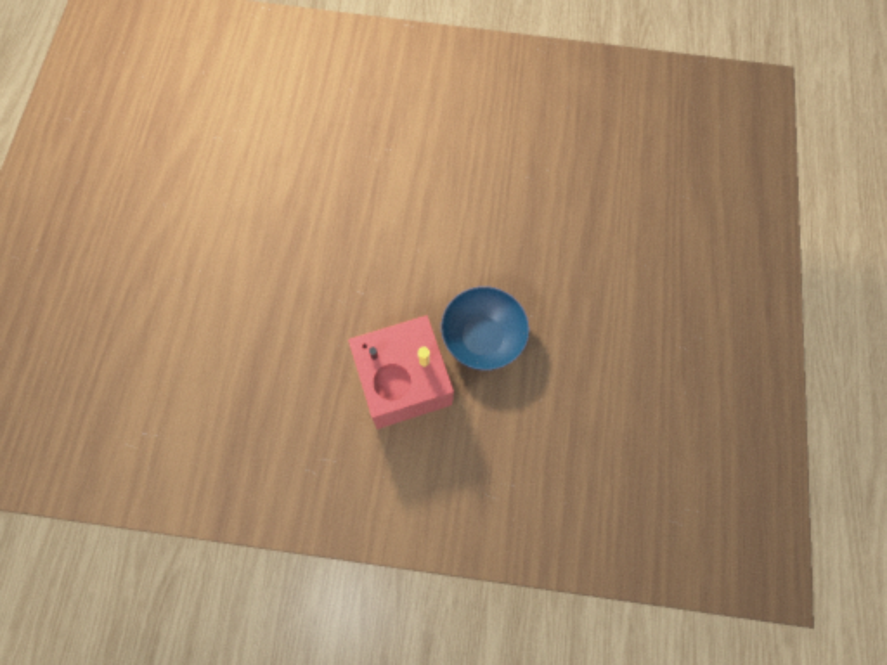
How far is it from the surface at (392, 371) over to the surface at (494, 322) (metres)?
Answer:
0.154
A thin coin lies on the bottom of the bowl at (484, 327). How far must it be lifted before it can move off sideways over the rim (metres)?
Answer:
0.032
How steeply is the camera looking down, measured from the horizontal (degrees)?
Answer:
71
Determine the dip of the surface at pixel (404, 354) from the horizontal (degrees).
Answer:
1
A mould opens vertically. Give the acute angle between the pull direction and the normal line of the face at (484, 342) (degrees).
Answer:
0
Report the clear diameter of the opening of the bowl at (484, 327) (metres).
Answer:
0.103
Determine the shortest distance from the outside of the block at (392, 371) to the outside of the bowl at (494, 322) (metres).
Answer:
0.012
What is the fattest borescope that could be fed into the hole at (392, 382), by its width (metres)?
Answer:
0.043
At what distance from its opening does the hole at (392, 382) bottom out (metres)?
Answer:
0.013
